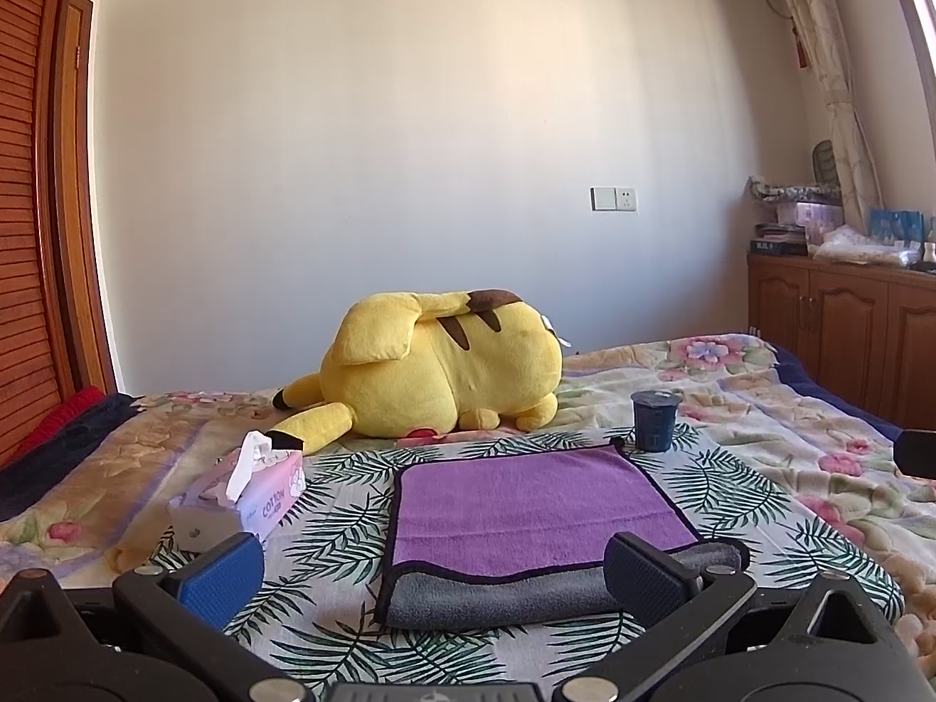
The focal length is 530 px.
Horizontally speaking, is the dark blue cup between the yellow plush toy and the right edge of the image? Answer: yes
A crop window is centered on the dark blue cup. To re-center it on the yellow plush toy, which way should it slide, right or left? Answer: left
